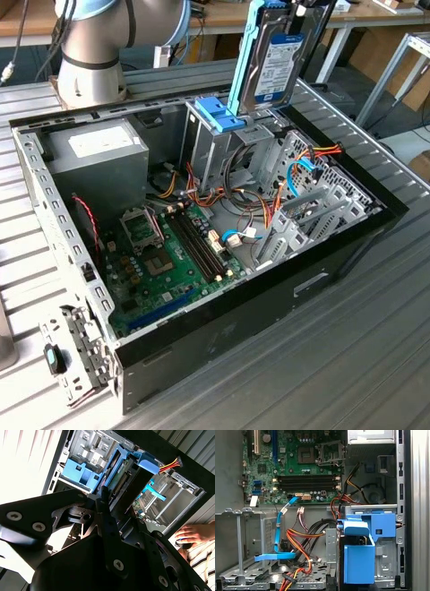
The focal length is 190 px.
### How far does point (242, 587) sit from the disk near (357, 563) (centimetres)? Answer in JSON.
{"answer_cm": 27.4}

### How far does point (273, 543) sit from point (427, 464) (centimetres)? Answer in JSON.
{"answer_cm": 41.5}

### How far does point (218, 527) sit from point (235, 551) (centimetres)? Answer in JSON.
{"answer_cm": 8.8}

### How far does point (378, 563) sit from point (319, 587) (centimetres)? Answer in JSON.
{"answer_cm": 10.8}

